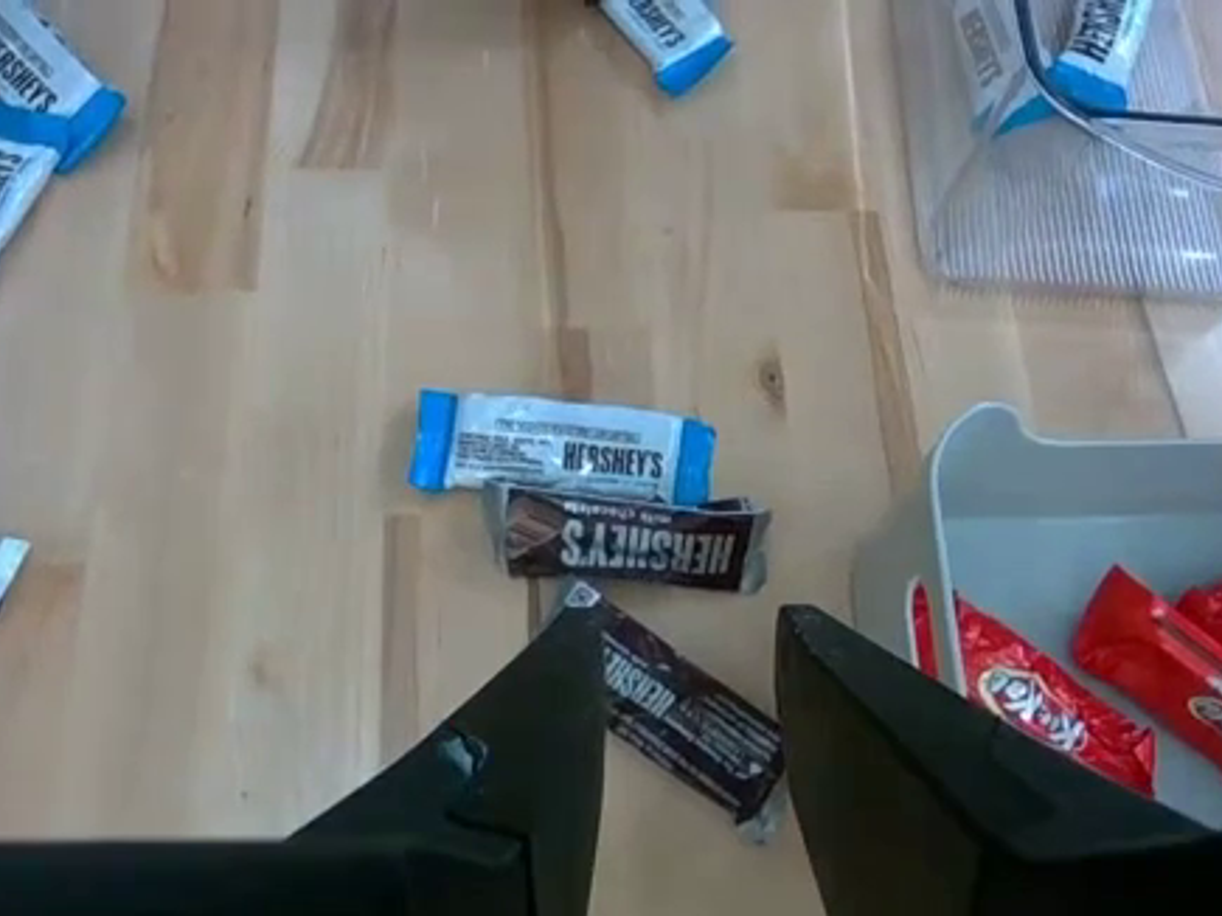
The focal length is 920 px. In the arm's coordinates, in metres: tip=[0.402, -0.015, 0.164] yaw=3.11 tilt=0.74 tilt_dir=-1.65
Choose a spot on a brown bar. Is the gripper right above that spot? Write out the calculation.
Brown bar: at (686, 715)
Spot straight below the gripper: (634, 780)
Offset right in the picture: about 0.014 m
Offset up in the picture: about 0.017 m
Picture right, in the arm's axes = (cos(yaw), sin(yaw)) = (cos(3.11), sin(3.11)) = (-1.000, 0.032)
Picture up, in the arm's axes = (-sin(yaw), cos(yaw)) = (-0.032, -1.000)
Move = offset right * picture right + offset up * picture up = 0.014 * (-1.000, 0.032) + 0.017 * (-0.032, -1.000) = (-0.015, -0.017) m
Target = tip + move = (0.402, -0.015) + (-0.015, -0.017) = (0.387, -0.032) m
Distance to move = sqrt((-0.015)^2 + (-0.017)^2) = 0.023 m
Lined up (within 0.02 m)? 0.023 >= 0.02, so no
